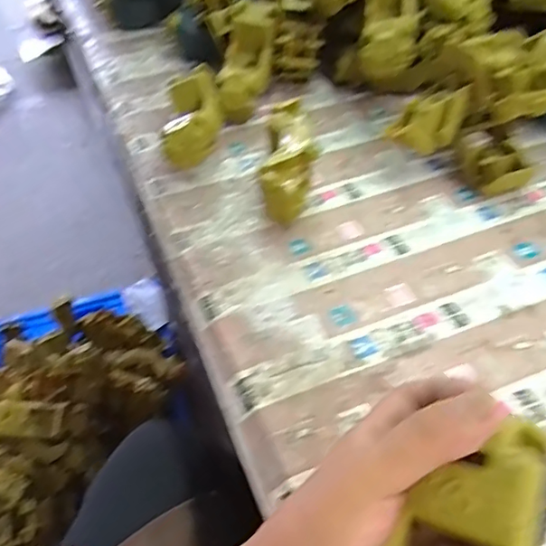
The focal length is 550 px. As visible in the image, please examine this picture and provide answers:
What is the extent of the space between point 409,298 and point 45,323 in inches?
40.30

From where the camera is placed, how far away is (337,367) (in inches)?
17.16

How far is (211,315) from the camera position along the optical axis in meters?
0.485

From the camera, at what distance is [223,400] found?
437 mm

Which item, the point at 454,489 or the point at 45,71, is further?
the point at 45,71

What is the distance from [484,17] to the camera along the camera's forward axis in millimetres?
661

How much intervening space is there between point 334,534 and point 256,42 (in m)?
0.646

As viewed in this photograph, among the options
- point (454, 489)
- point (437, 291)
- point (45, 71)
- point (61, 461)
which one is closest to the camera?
point (454, 489)

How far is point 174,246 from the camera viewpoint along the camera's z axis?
554 mm

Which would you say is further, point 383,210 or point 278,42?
point 278,42

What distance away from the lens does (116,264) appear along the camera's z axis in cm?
152.2

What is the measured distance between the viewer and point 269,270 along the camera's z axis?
1.692 feet

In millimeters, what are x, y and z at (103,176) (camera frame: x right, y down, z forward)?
(-576, -327, 1860)

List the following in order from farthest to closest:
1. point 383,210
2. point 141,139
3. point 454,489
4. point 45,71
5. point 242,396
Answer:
point 45,71 → point 141,139 → point 383,210 → point 242,396 → point 454,489

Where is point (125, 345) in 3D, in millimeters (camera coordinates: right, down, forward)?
(-309, 152, 1144)

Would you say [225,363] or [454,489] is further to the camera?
[225,363]

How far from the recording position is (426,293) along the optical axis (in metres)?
0.484

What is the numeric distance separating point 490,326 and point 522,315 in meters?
0.032

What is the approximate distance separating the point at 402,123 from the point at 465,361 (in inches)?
10.68

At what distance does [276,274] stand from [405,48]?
12.20 inches

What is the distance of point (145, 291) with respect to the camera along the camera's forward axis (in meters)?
1.268

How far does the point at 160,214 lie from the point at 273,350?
22.0 cm

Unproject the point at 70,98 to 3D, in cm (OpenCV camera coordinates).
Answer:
(-84.1, -72.5, 227.8)
